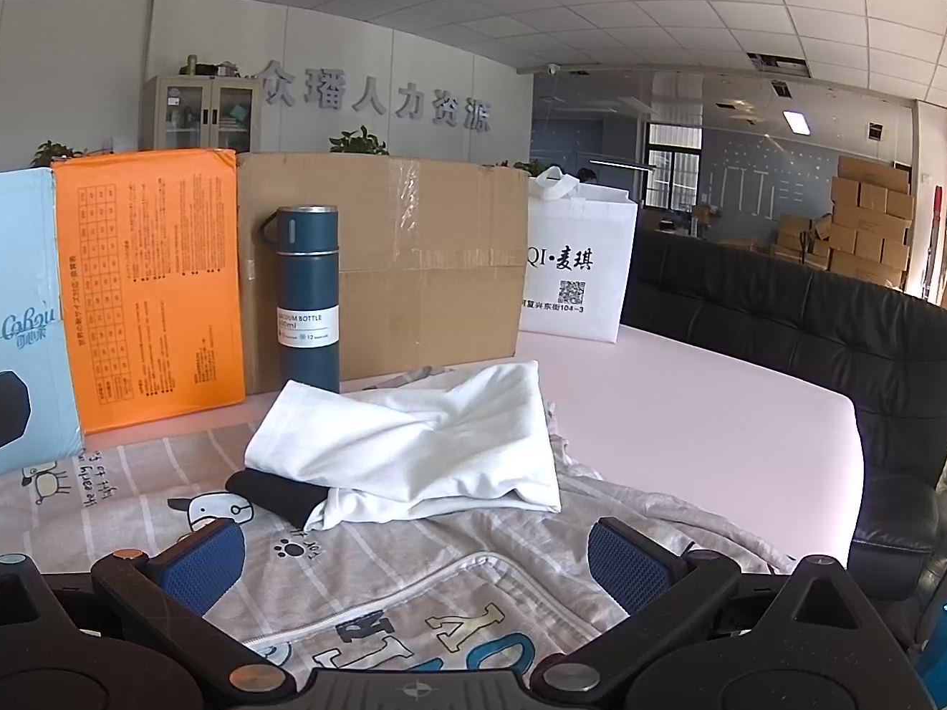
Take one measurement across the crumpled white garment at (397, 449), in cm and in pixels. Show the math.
Actual size ≈ 23.8 cm
Edges: (244, 464), (548, 435)
Size in the image = √((548 − 244)² + (464 − 435)²) = 305 px
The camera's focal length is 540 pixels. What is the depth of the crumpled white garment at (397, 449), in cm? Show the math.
Distance from the camera = focal length × actual size / size in the image = 540 × 23.8 / 305 = 42.1 cm
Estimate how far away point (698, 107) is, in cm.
491.1
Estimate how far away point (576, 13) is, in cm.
341.9
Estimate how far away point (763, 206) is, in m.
5.231
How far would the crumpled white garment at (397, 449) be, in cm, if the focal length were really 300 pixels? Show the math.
Distance from the camera = focal length × actual size / size in the image = 300 × 23.8 / 305 = 23.4 cm
